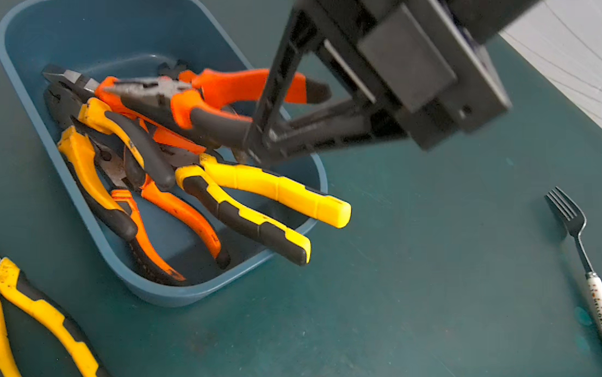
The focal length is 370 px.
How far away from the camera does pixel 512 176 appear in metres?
0.464

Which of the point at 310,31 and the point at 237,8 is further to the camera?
the point at 237,8

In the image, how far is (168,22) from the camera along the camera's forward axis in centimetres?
30.0

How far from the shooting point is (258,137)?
0.167 meters

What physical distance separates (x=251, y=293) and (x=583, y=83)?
61.2 centimetres

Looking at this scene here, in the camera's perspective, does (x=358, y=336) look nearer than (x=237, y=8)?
Yes

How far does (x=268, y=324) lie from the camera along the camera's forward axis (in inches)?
10.41

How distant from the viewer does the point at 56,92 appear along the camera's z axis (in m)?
0.247

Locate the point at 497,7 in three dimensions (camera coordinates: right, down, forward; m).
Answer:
(0.053, -0.046, 0.117)

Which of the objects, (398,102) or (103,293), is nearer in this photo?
(398,102)

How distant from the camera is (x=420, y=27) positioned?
0.112m

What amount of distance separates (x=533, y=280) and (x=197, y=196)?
342 millimetres

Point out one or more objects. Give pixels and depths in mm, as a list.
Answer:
- slate-blue storage box (115, 25): 284 mm
- orange long-nose pliers (183, 100): 200 mm
- white-handled fork (595, 298): 389 mm

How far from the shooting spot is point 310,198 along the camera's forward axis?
0.739ft

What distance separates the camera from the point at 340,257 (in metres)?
0.318

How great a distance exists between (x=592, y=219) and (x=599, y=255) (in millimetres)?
47

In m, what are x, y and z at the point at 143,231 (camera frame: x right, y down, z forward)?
(-0.109, 0.028, 0.237)

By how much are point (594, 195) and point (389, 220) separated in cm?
30.2
